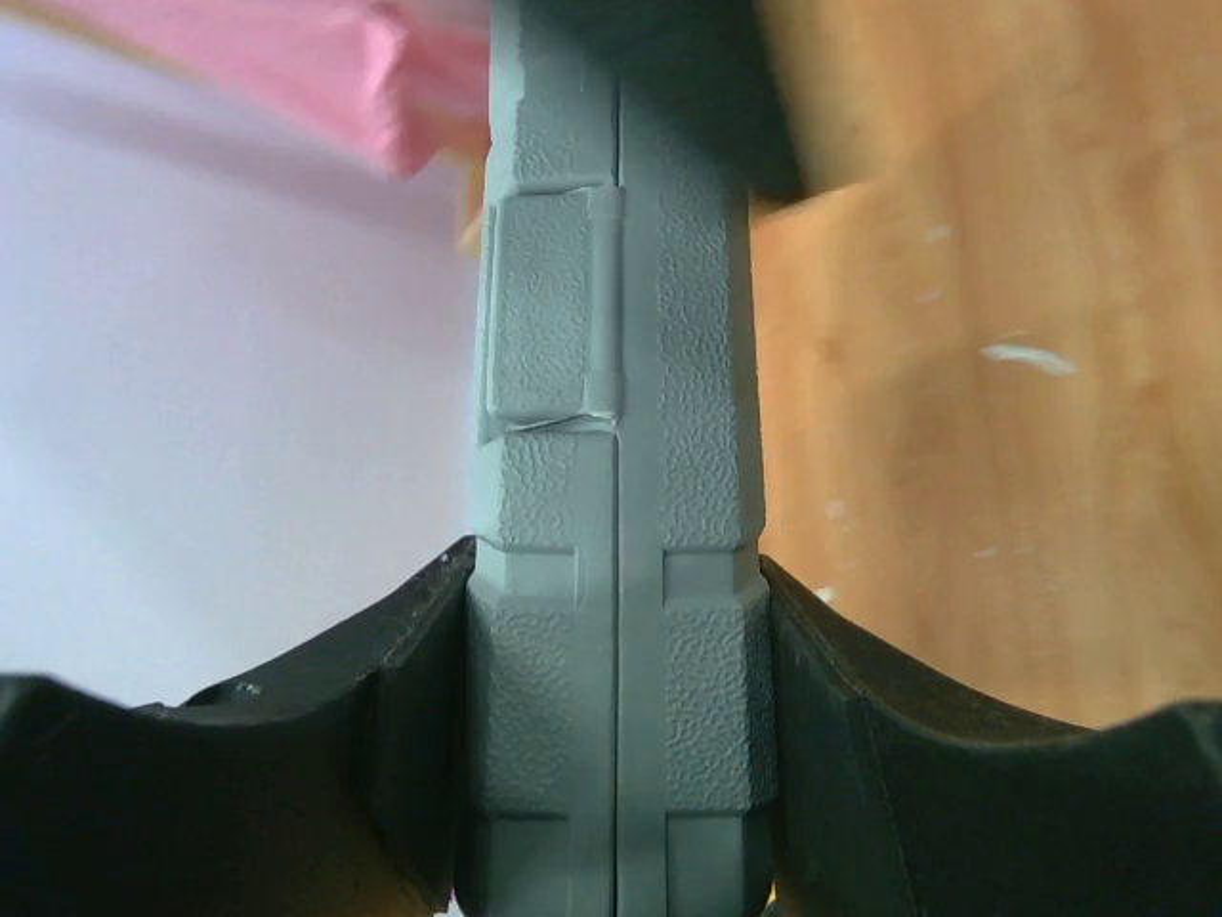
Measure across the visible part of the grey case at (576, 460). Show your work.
Physical span ≈ 4.5 cm
Endpoints: (475, 457), (761, 468)
Apparent span = sqrt((761 - 475)^2 + (468 - 457)^2) = 286 px
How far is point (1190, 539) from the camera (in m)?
0.22
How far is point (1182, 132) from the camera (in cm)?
23.1
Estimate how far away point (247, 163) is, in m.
0.77
